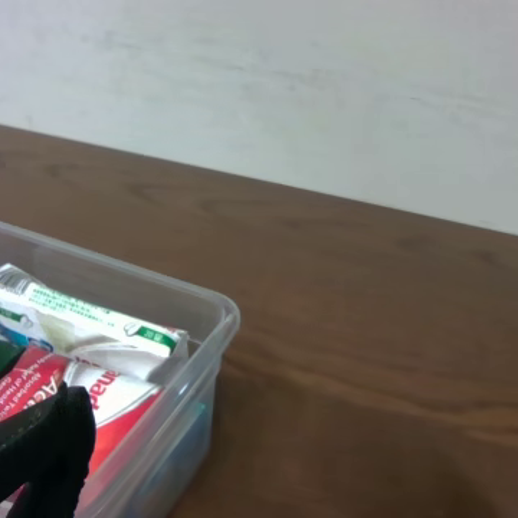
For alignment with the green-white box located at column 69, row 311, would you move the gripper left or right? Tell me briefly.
Left, judging by the image.
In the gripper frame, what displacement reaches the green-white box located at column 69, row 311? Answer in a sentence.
Shift 129 mm to the left, 51 mm down and 129 mm forward.
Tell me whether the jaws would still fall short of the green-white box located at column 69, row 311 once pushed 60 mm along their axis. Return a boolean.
true
